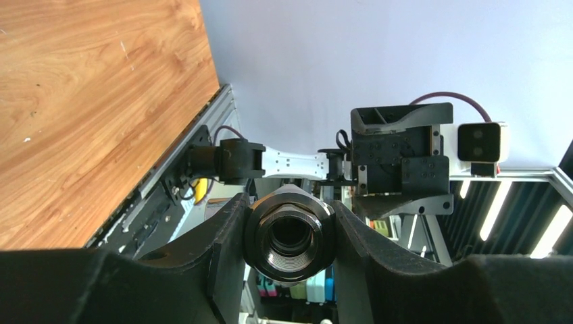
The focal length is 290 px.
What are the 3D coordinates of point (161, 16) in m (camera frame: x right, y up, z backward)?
(-0.225, 0.257, -0.499)

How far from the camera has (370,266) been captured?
0.069 m

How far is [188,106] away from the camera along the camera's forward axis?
592mm

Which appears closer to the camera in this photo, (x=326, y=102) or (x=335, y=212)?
(x=335, y=212)

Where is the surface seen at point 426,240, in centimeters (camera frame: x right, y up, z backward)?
(195.2, -109.6, -419.0)

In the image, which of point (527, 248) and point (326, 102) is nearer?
point (326, 102)

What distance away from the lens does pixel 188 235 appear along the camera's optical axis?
3.52 inches

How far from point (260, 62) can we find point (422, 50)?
403 mm

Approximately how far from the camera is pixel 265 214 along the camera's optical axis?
0.392ft

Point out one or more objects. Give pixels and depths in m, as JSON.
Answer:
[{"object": "grey threaded fitting", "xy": [305, 196], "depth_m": 0.121}]

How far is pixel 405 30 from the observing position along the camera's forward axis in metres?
0.673

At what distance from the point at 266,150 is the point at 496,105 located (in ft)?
2.028

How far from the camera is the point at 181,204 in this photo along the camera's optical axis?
1.834 ft

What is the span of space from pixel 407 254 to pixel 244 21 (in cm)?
75.1

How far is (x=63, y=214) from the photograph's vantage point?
0.322 meters

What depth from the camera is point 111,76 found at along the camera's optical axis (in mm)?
390

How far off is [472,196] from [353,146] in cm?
403.7

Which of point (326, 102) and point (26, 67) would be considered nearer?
point (26, 67)
